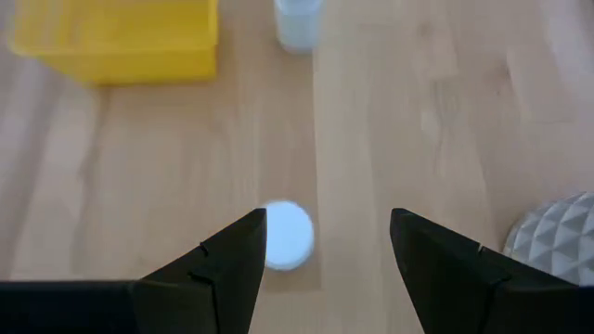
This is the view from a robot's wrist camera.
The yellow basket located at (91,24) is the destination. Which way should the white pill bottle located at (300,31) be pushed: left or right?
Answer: Left.
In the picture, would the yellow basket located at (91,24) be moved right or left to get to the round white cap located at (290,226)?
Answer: Right.
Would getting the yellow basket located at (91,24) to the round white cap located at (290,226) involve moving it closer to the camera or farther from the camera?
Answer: Closer.
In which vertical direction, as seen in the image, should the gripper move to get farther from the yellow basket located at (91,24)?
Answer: Down.
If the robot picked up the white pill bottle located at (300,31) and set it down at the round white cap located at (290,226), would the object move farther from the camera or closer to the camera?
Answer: Closer.
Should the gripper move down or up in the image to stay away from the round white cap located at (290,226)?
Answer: Up.
